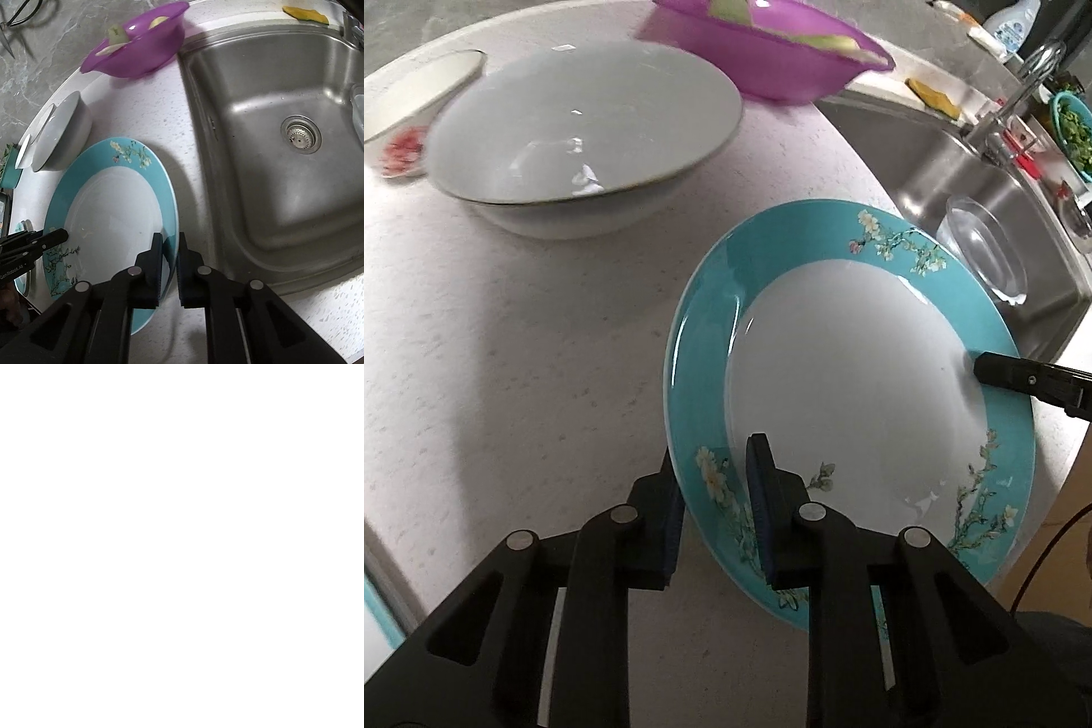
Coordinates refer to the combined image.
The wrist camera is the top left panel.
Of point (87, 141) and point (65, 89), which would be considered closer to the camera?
point (87, 141)

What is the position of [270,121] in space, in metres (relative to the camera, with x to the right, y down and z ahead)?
(0.195, -0.134, 0.320)

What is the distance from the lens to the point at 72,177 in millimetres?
181

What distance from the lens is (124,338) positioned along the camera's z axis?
0.116ft

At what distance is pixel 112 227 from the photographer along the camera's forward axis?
6.03 inches

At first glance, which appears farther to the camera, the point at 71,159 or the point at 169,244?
the point at 71,159

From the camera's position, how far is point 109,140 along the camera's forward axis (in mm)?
168

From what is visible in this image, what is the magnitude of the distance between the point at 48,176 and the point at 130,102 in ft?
0.846

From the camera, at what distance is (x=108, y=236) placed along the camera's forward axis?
0.151 m

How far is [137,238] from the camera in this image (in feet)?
0.454

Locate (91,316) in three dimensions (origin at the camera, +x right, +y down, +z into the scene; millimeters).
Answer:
(-37, 57, 48)

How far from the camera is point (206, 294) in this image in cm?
6.2

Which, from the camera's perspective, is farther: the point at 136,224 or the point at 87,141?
the point at 87,141

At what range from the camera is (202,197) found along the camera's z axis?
140mm

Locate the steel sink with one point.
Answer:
(291, 139)

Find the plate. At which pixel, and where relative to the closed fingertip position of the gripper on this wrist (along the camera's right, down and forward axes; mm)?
(109,212), offset (-60, -15, 35)

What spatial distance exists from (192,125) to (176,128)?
2.1 cm

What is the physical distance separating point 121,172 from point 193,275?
0.437 ft

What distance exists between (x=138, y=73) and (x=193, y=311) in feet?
1.052
